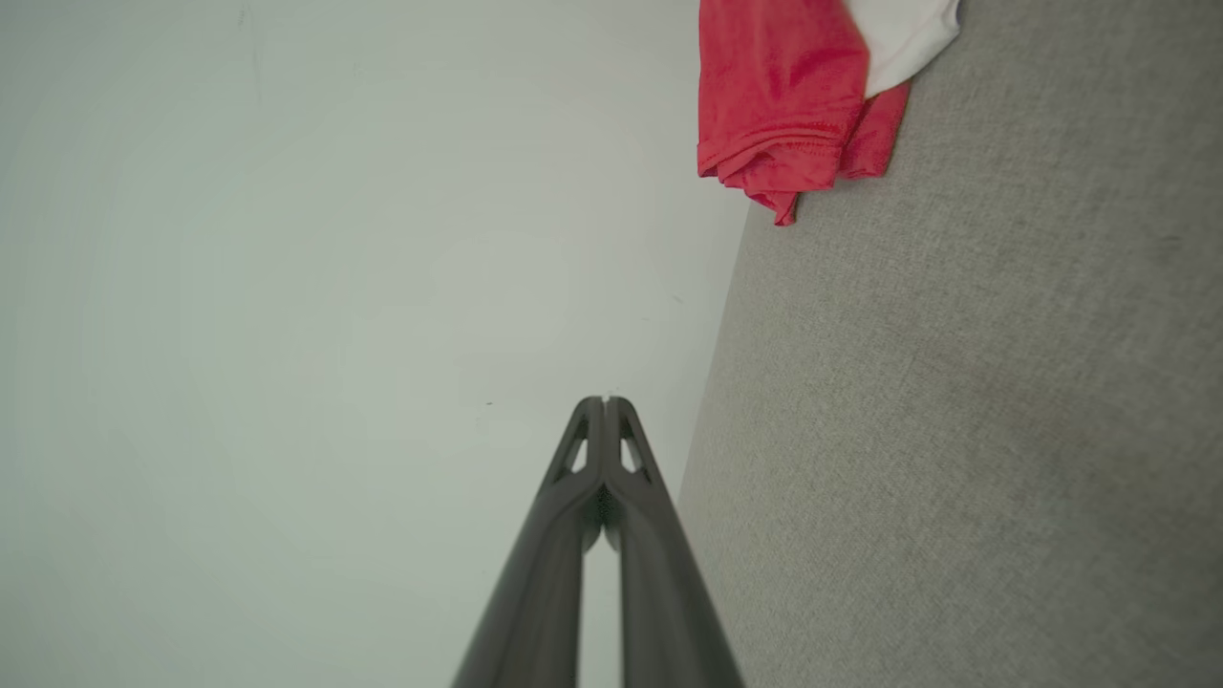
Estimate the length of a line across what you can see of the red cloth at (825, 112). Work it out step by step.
Actual span ≈ 8.5 cm
Endpoints: (698, 112), (902, 112)
Span in the image = 902 − 698 = 204 px
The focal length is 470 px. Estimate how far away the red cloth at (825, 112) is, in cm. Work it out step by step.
Distance from the camera = focal length × actual span ÷ span in the image = 470 × 8.5 ÷ 204 = 19.6 cm
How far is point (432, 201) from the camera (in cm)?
37.8
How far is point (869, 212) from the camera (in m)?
0.191
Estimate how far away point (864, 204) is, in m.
0.195
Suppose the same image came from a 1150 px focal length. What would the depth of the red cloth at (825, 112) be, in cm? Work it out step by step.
Distance from the camera = focal length × actual span ÷ span in the image = 1150 × 8.5 ÷ 204 = 47.9 cm
